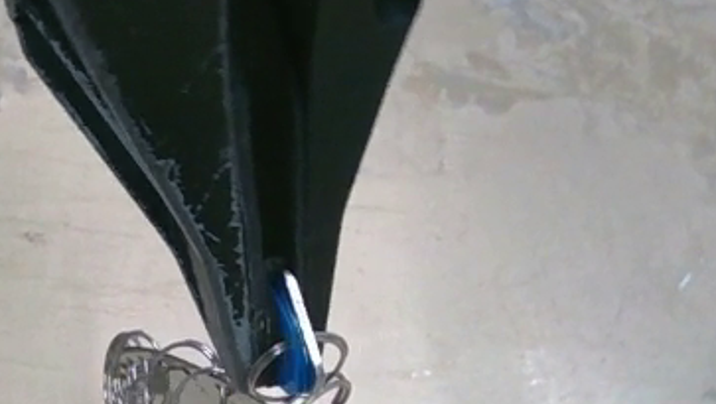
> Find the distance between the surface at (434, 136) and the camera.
17.3in
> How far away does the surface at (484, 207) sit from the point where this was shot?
16.1in
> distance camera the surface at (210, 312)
5.6in
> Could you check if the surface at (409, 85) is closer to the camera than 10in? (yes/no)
no
